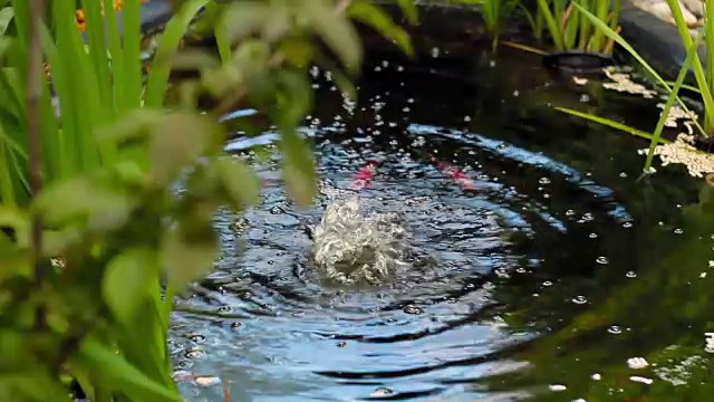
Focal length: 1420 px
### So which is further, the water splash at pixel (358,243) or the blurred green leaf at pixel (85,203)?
The water splash.

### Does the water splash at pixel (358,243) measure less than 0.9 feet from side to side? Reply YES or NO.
YES.

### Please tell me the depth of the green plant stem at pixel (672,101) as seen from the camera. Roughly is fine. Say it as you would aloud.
Eight feet.

